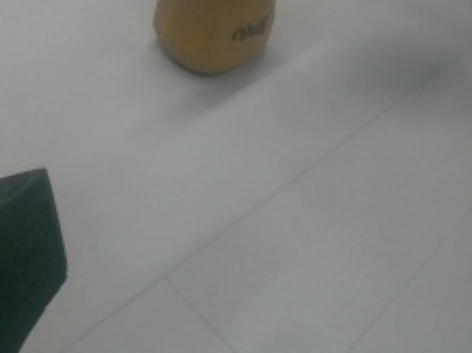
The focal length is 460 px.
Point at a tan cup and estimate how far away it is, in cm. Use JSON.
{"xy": [214, 13], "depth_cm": 28.0}
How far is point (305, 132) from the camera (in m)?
0.308
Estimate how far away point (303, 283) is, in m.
0.247
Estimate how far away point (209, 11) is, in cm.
28.0
